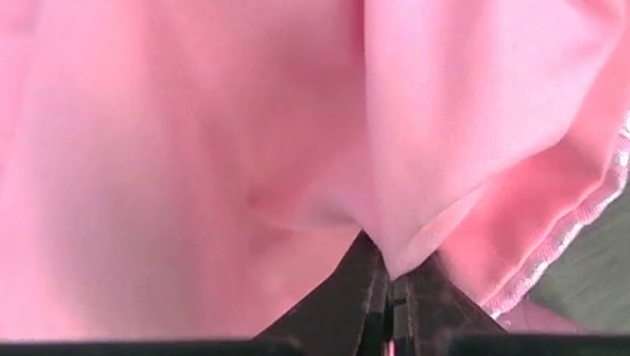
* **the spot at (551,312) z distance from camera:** 30.3 cm
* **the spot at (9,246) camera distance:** 19.8 cm
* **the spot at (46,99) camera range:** 19.3 cm
